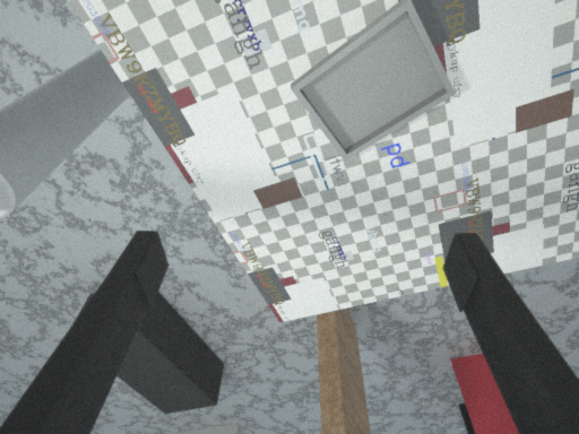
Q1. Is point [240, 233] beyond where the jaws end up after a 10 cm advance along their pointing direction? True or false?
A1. True

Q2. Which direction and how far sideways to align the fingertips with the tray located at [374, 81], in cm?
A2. Right: 6.3 cm

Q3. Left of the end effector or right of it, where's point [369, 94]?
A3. Right

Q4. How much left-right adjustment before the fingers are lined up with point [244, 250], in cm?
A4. Left: 7.0 cm

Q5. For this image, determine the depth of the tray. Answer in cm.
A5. About 32.9 cm

